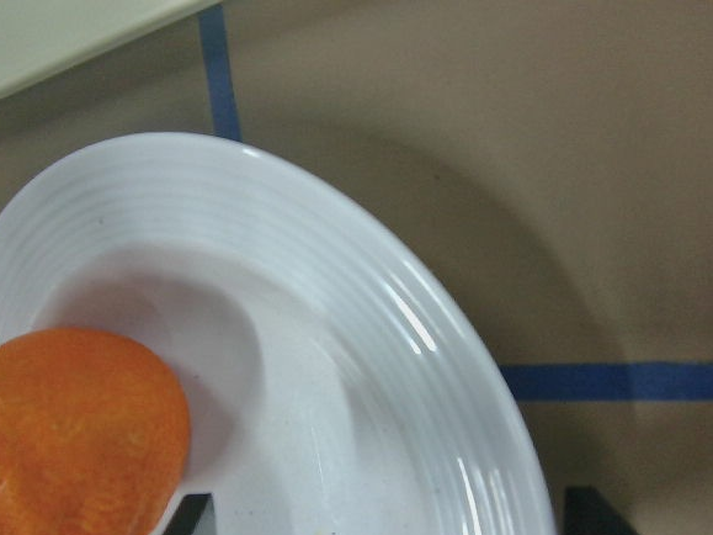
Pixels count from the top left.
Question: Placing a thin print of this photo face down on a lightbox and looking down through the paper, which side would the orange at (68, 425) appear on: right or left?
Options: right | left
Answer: right

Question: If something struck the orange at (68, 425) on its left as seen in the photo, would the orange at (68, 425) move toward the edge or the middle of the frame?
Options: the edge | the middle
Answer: the middle

